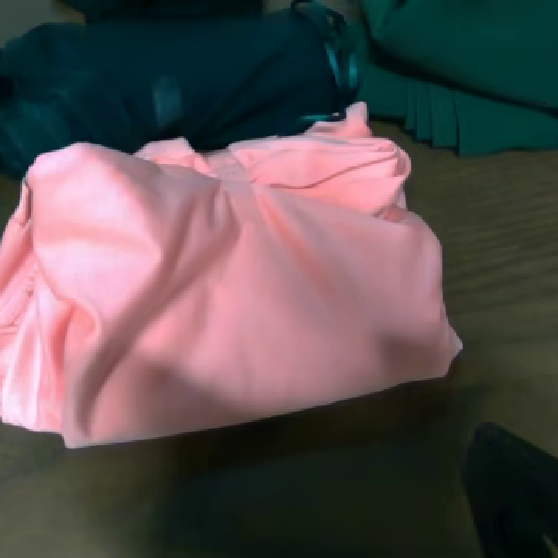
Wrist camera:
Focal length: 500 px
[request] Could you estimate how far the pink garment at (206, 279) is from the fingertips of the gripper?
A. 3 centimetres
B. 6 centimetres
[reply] B. 6 centimetres
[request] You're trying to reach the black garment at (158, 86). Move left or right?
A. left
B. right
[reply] A. left
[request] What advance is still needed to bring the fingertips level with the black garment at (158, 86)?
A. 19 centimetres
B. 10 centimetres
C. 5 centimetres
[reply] A. 19 centimetres
